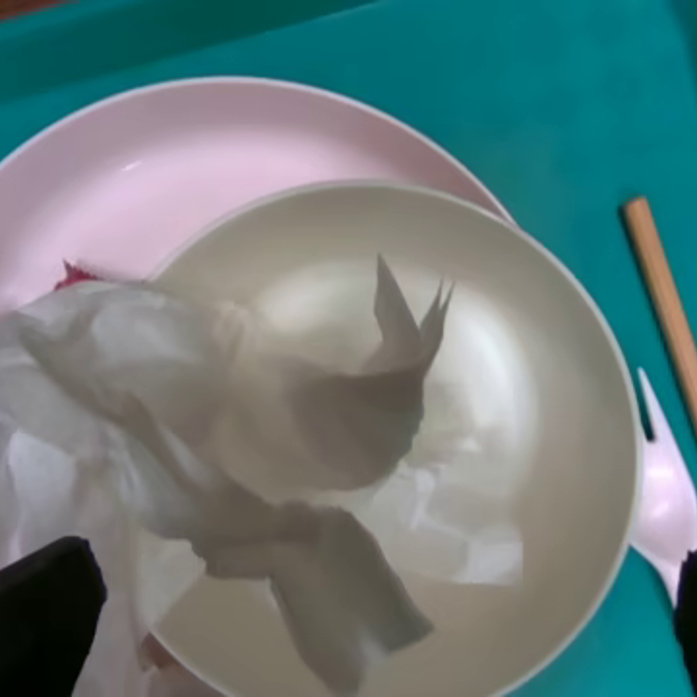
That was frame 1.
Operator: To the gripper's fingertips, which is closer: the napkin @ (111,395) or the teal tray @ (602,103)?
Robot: The napkin.
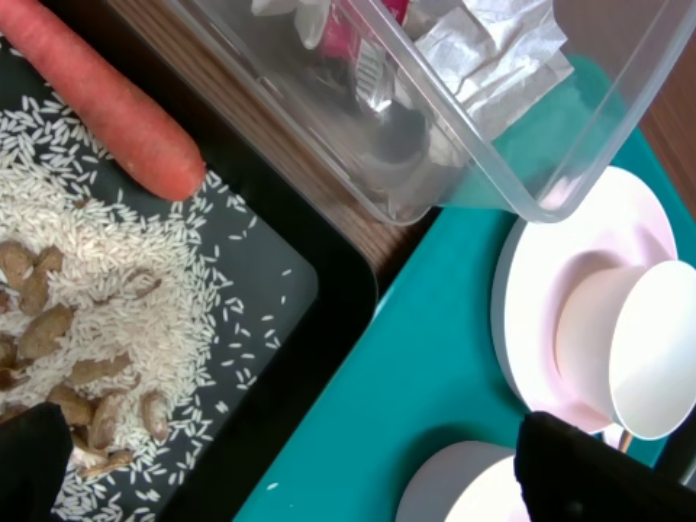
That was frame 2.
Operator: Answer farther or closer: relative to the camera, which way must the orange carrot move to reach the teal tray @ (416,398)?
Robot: Farther.
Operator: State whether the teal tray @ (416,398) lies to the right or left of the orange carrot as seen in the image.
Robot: Right.
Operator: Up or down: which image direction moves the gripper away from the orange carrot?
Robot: Down.
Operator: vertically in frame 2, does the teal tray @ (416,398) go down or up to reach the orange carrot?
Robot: Up.
